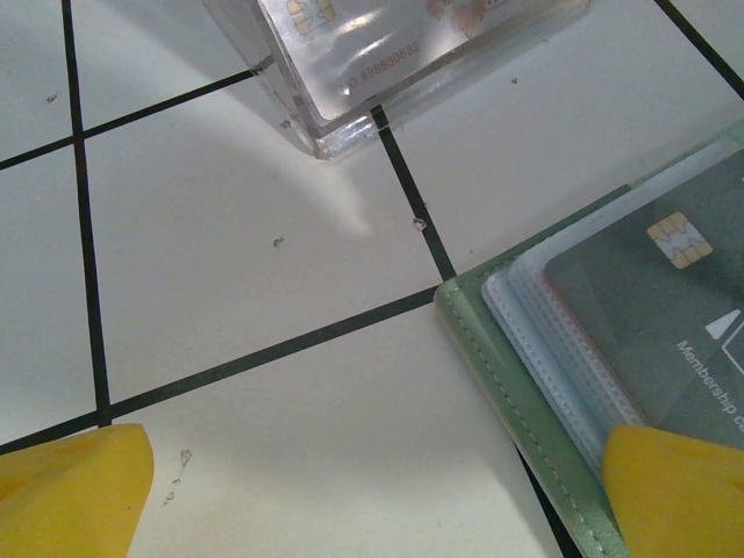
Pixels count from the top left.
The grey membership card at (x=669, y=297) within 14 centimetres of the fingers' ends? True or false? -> true
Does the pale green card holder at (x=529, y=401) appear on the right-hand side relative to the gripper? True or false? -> true
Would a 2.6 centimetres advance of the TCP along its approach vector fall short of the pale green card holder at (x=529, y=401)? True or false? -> false
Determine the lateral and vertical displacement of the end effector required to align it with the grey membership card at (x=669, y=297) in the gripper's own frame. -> right: 6.2 centimetres, then up: 2.7 centimetres
